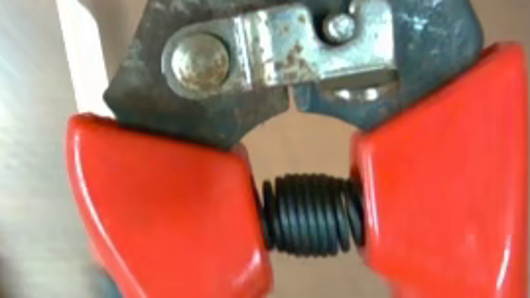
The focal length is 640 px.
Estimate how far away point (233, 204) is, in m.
0.07
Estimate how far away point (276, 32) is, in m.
0.07
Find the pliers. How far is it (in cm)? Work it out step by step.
Position in the image: (312, 12)
Opposite edges: (76, 199), (526, 232)
Apparent size = √((526 − 76)² + (232 − 199)²) = 451 px
Real size ≈ 4.8 cm
Distance = focal length × real size / apparent size = 640 × 4.8 / 451 = 6.8 cm
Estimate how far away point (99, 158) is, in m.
0.07
